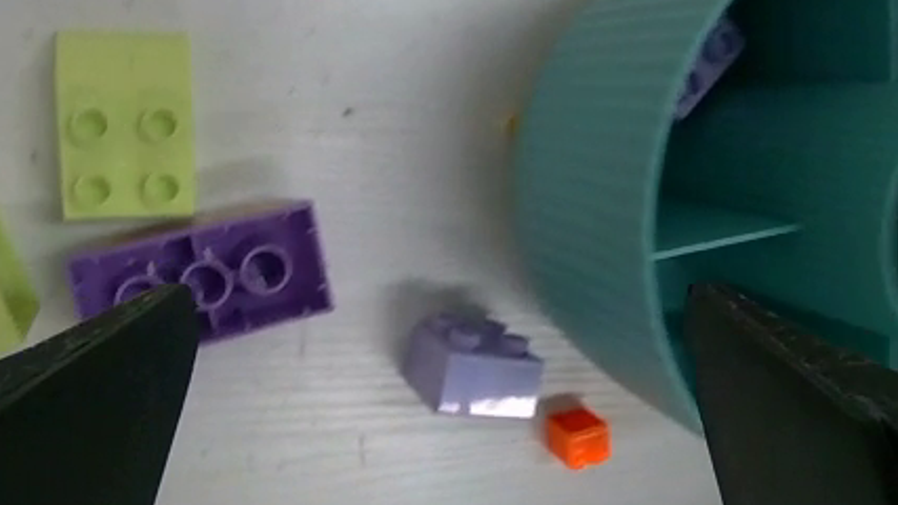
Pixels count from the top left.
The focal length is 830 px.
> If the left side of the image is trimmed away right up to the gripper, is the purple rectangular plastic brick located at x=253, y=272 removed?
yes
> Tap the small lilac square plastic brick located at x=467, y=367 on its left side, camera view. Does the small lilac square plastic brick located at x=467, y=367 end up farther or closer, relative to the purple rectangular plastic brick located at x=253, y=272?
farther
